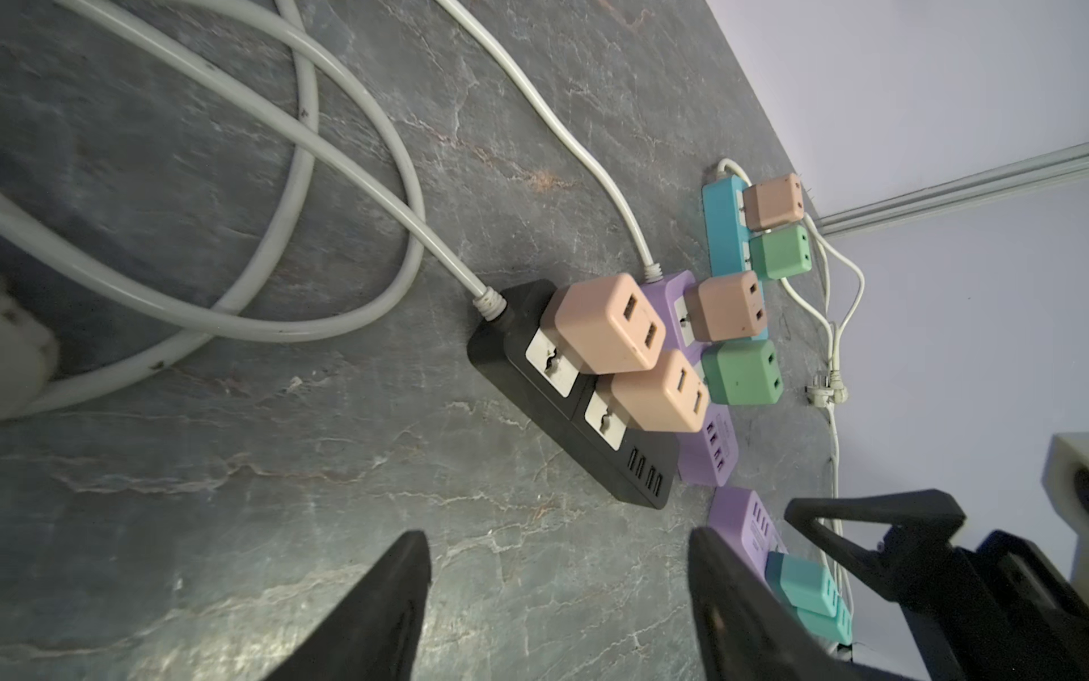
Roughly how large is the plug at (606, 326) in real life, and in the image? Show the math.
Actual span ≈ 5.3 cm
Edges: (547, 336), (660, 318)
Span in the image = √((660 - 547)² + (336 - 318)²) = 114 px
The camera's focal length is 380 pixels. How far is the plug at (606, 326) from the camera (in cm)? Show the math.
Distance = focal length × actual span / span in the image = 380 × 5.3 / 114 = 17.7 cm
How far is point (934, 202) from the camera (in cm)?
69.0
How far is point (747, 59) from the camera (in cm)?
53.2
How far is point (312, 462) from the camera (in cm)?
14.7
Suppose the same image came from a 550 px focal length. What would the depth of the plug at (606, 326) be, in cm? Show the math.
Distance = focal length × actual span / span in the image = 550 × 5.3 / 114 = 25.6 cm
